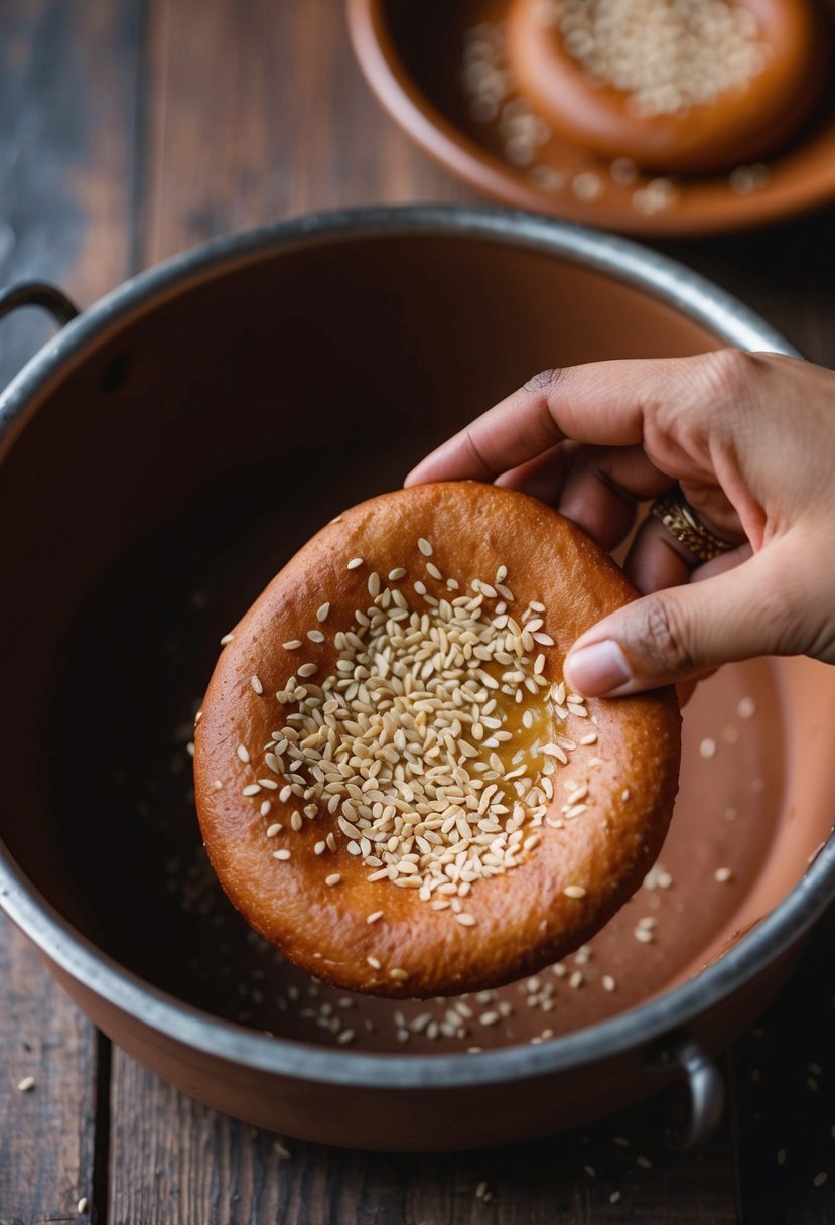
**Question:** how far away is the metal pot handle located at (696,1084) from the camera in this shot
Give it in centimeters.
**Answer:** It's roughly 40.7 cm from the lens.

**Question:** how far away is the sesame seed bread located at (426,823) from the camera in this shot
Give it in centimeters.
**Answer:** It's roughly 45.4 cm from the lens.

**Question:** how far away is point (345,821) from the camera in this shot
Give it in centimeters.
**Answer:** It's roughly 45.4 cm from the lens.

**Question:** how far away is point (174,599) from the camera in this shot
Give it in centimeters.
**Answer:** It's roughly 56.4 cm from the lens.

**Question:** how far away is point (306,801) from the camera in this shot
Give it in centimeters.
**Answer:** It's roughly 45.3 cm from the lens.

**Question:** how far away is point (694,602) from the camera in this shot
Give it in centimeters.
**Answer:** It's roughly 43.0 cm from the lens.

